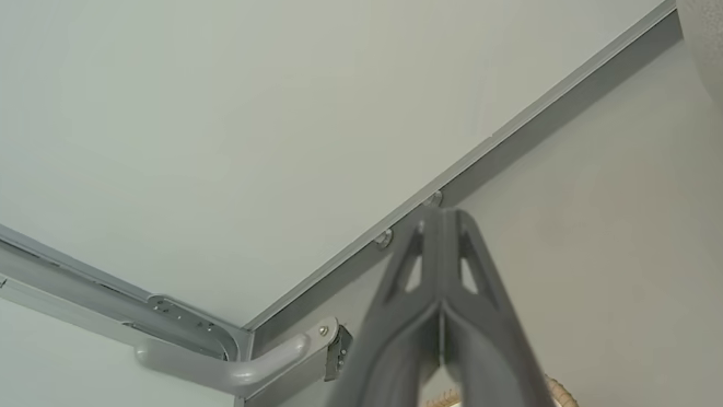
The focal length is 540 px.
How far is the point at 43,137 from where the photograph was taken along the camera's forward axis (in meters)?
0.708

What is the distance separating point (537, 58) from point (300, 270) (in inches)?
19.62

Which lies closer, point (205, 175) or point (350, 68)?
point (350, 68)

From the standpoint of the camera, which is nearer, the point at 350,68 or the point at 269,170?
the point at 350,68

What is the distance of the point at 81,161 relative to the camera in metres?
0.735

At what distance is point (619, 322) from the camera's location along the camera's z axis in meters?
0.541

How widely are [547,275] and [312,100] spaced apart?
36.7 cm

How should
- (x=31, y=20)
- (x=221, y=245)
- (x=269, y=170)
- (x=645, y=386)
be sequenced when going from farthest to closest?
(x=221, y=245) → (x=269, y=170) → (x=31, y=20) → (x=645, y=386)

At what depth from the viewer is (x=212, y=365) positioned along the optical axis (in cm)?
84.3

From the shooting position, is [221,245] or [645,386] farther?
[221,245]

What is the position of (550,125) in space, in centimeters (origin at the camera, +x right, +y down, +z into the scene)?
(28.2, -11.6, 76.9)

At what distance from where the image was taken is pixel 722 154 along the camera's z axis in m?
0.539

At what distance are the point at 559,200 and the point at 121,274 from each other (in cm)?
66.9

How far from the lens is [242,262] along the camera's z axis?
87.5cm

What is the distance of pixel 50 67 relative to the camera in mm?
645

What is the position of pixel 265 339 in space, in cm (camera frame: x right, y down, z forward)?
(-17.6, 25.3, 103.5)

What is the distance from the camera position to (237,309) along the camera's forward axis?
0.951 metres

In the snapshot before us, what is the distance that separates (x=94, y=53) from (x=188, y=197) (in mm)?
230

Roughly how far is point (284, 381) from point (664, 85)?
2.459ft

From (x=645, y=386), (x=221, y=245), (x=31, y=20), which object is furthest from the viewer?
(x=221, y=245)

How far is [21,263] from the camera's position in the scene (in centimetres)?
76.9

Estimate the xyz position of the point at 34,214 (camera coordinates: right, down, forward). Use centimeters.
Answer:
(-45.2, 1.5, 79.0)

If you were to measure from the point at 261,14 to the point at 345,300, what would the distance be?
510 millimetres
